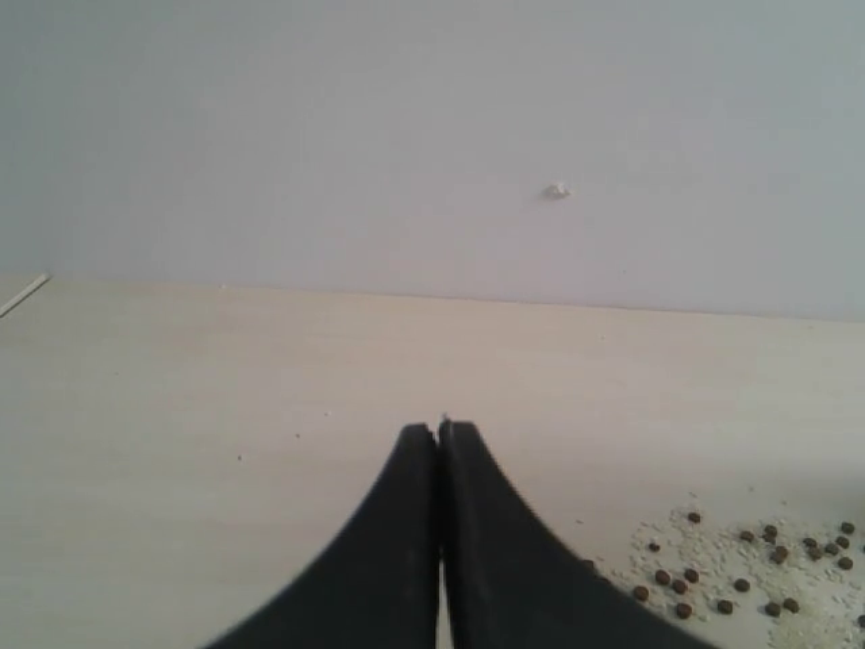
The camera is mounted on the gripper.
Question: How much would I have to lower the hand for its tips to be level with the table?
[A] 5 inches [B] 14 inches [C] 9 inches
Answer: [C] 9 inches

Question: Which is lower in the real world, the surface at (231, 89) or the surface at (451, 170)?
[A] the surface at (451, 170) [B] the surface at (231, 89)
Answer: [A] the surface at (451, 170)

